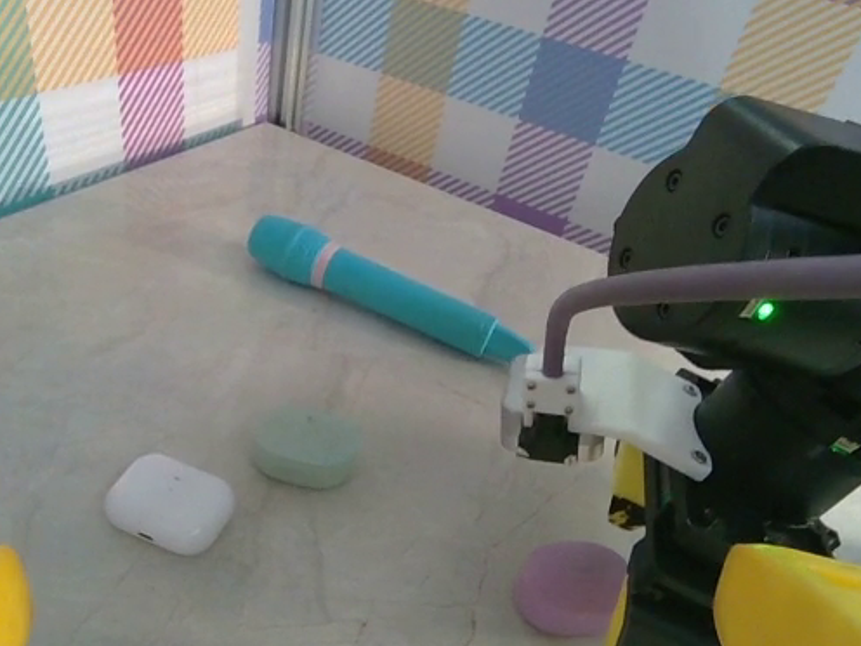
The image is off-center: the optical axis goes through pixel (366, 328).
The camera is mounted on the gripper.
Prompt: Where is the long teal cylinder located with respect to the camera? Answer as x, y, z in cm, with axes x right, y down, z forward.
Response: 0.9, -3.3, 50.7

